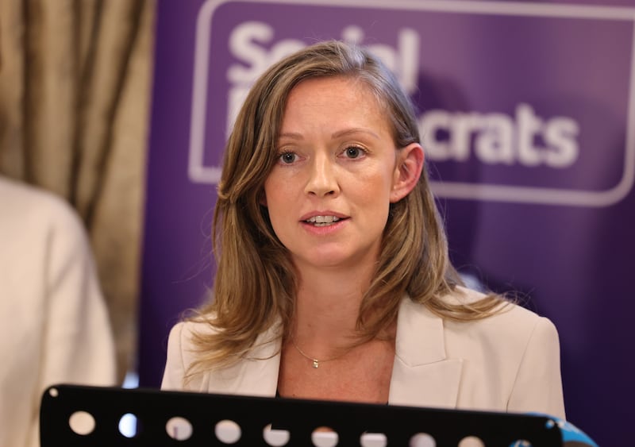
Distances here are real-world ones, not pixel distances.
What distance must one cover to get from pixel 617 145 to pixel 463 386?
1.70 m

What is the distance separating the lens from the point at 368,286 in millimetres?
3365

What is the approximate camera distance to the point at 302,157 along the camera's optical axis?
3.17 metres

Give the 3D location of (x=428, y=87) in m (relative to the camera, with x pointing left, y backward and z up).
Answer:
(-0.31, -4.80, 0.38)

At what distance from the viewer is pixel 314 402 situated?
78.4 inches

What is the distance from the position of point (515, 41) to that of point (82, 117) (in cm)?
139

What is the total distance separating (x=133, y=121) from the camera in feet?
17.0

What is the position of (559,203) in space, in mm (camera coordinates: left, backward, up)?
(-670, -4719, 55)

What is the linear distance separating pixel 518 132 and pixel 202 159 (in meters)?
0.92

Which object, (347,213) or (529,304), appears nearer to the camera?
(347,213)

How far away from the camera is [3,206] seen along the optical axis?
15.8 ft

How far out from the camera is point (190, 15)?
498 cm

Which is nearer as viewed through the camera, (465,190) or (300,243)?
(300,243)

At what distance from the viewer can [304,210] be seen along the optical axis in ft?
10.3

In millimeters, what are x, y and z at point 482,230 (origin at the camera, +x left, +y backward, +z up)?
(-464, -4809, -20)

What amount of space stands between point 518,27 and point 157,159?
1.14 metres

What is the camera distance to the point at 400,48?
4805mm

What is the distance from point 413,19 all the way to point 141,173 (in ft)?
3.23

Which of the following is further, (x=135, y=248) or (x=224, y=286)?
(x=135, y=248)

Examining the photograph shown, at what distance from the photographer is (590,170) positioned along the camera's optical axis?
4.70 m

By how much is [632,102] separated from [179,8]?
1342 mm
